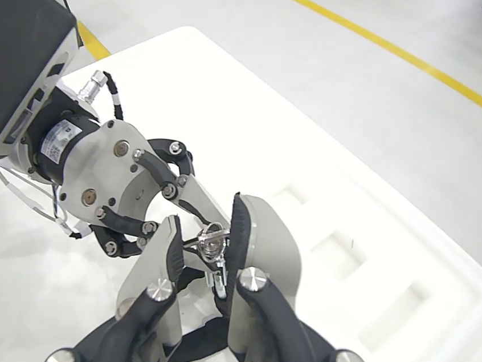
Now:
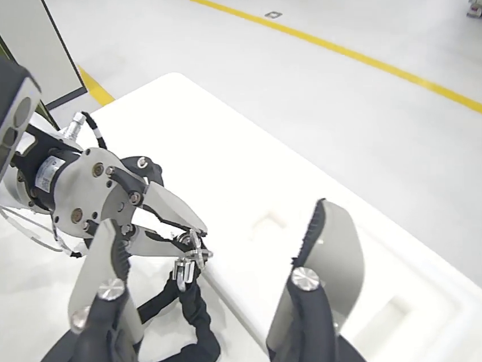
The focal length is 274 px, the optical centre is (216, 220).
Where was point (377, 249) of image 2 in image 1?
[400, 232]
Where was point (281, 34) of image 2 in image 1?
[294, 4]
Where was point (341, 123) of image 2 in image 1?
[348, 104]
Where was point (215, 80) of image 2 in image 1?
[221, 46]
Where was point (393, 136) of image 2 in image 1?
[398, 124]
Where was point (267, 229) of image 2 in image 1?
[287, 203]
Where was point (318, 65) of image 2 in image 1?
[329, 42]
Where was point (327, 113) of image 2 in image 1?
[334, 93]
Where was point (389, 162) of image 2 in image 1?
[392, 150]
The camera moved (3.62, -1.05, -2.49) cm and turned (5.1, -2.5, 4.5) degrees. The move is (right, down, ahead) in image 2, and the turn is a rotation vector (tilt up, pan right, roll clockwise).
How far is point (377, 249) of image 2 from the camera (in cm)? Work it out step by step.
Match in image 1: (400, 232)
Lens distortion: too large to triangulate
Estimated depth ≈ 32.9 cm
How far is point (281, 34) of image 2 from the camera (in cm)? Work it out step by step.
Match in image 1: (294, 4)
Lens distortion: too large to triangulate
Estimated depth ≈ 200.8 cm
